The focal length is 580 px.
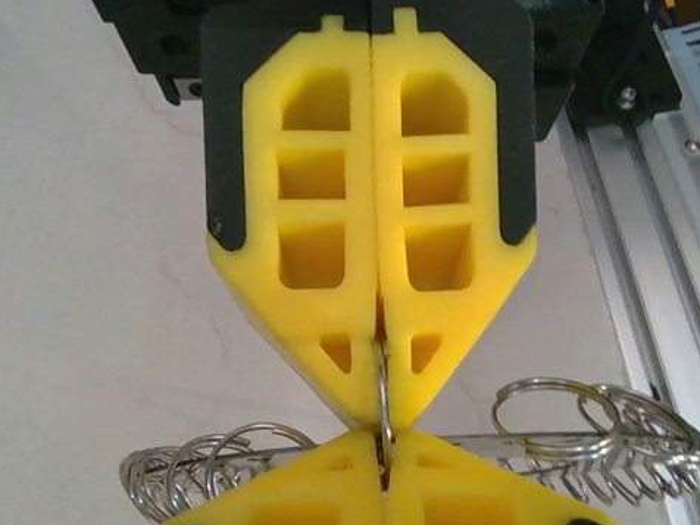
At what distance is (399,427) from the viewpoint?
0.290 ft

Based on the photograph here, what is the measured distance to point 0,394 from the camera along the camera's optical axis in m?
0.36

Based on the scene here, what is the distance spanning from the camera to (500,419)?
0.30 metres

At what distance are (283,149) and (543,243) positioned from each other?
10.86 inches

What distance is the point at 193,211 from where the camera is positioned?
0.39m

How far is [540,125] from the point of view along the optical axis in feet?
0.47

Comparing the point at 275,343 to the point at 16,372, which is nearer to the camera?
the point at 275,343

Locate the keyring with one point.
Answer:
[613,447]

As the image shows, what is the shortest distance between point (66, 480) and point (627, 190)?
362 millimetres

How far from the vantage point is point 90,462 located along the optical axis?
1.081 feet

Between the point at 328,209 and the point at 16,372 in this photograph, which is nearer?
the point at 328,209

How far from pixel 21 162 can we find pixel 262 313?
1.434 ft

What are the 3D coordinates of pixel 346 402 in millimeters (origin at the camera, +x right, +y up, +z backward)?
(0, -21, -88)

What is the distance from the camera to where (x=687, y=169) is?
33.6 cm

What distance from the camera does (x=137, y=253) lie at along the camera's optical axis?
0.39 metres

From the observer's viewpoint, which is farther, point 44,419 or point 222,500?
point 44,419

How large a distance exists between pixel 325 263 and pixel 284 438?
241 mm

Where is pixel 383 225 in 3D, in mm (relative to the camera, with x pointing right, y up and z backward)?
(5, 6, -86)
